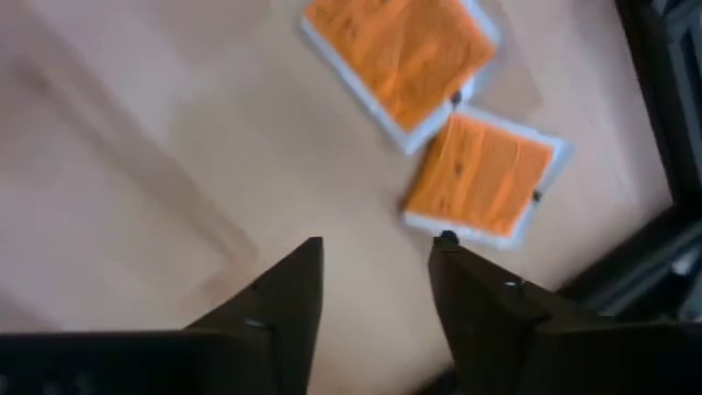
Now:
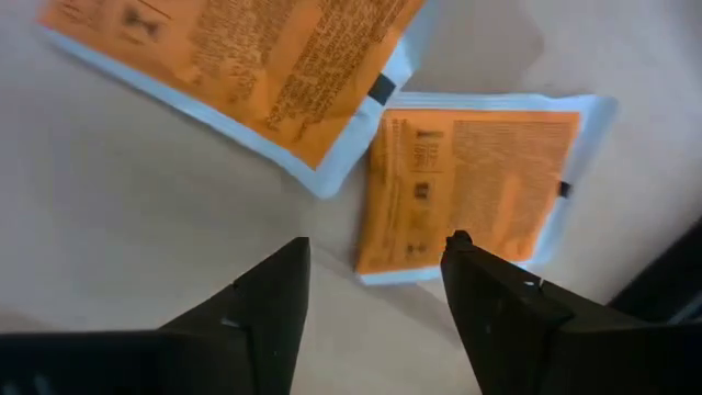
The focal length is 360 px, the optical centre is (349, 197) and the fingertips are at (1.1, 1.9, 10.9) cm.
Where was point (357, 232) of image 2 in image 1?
[412, 183]
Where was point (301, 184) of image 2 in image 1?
[395, 142]
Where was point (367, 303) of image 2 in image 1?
[400, 244]
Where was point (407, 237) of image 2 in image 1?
[442, 196]
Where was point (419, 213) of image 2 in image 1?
[453, 182]
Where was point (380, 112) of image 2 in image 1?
[449, 113]
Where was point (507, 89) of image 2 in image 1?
[518, 121]
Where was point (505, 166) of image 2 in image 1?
[506, 168]
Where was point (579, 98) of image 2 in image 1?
[555, 139]
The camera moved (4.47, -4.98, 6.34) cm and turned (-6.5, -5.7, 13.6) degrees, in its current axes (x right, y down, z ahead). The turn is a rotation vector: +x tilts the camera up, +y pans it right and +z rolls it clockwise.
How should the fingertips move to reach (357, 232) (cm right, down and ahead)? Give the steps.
In image 1: (412, 183)
Lens distortion: small
Corrected for the turn = (412, 183) rotated by (6.5, 5.7, -13.6) degrees = (440, 122)
Shift in y = 122 - 232 = -110 px
Pixels from centre = 122 - 197 = -75 px
Depth = (focal length × move down - pixels from centre × move ahead) / shift = (360 × (-4.98) - (-75) × 6.34) / (-110) = (-1792.8 - (-475.5)) / (-110) = -1317.3 / (-110) = 12.0 cm
Right of the camera = (x - centre x) × depth / focal length = (357 - 349) × 12.0 / 360 = 0.3 cm
Down from the camera = (y - centre y) × depth / focal length = (232 - 197) × 12.0 / 360 = 1.2 cm
From the fingertips = (right, down, depth) - fingertips = (0.3, 1.2, 12.0) - (1.1, 1.9, 10.9) = (-0.8, -0.7, 1.1) cm
Is that point where the fingertips would close? maybe
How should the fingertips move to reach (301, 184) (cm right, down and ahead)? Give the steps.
In image 1: (395, 142)
Lens distortion: small
Corrected for the turn = (395, 142) rotated by (6.5, 5.7, -13.6) degrees = (413, 84)
Shift in x = 413 - 301 = 112 px
Pixels from centre = 413 - 349 = 64 px
Depth = (focal length × move right - pixels from centre × move ahead) / shift = (360 × 4.47 - 64 × 6.34) / 112 = (1609.2 - 405.76) / 112 = 1203.44 / 112 = 10.7 cm
Right of the camera = (x - centre x) × depth / focal length = (301 - 349) × 10.7 / 360 = -1.4 cm
Down from the camera = (y - centre y) × depth / focal length = (184 - 197) × 10.7 / 360 = -0.4 cm
From the fingertips = (right, down, depth) - fingertips = (-1.4, -0.4, 10.7) - (1.1, 1.9, 10.9) = (-2.5, -2.3, -0.2) cm
Is that point where the fingertips would close? no
